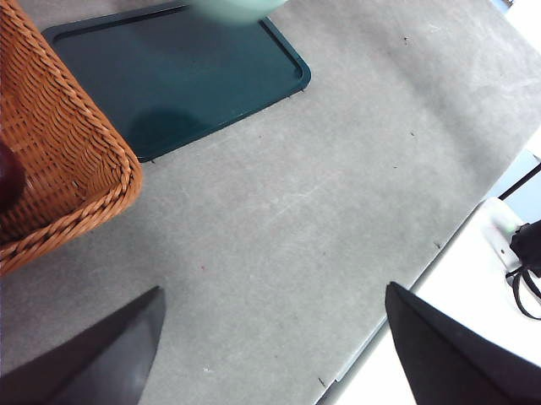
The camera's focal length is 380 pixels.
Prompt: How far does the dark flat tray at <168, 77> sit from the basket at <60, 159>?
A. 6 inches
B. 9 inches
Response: A.

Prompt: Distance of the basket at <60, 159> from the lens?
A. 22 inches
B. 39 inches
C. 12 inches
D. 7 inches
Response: C.

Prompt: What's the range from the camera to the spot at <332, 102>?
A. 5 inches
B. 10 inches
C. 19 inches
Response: C.

